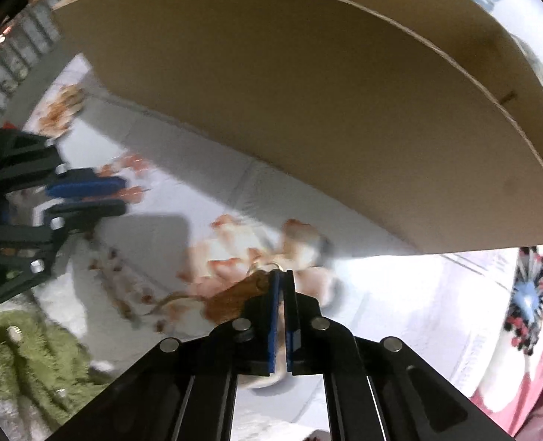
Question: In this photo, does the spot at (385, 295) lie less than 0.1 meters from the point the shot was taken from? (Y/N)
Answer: N

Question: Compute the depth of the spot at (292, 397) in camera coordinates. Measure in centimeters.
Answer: 16.4 centimeters from the camera.

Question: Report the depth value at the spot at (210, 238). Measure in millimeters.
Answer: 187 millimeters, roughly.

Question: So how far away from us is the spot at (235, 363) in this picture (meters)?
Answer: Somewhere near 0.062 meters.

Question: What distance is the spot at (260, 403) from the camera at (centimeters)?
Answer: Approximately 16.2 centimeters.

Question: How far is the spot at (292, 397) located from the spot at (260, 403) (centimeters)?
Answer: About 3.0 centimeters.

